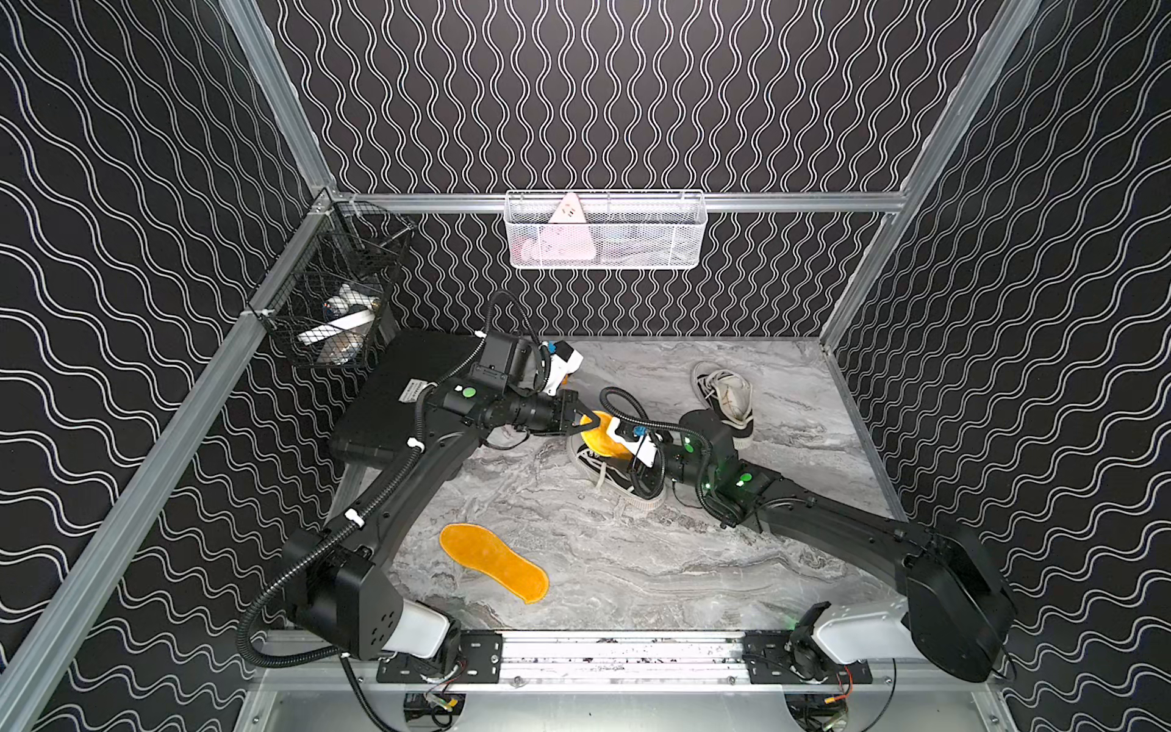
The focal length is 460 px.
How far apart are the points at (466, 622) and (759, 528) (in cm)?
53.3
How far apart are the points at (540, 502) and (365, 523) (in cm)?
52.5
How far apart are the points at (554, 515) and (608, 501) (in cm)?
11.6
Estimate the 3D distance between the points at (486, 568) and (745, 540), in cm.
50.0
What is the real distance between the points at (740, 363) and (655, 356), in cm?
21.9
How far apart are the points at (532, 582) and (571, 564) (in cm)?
8.0
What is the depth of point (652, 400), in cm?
110.2
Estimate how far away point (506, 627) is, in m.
0.796
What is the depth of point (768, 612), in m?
0.809
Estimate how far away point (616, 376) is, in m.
1.151
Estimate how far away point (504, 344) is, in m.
0.600
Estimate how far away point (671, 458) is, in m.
0.692
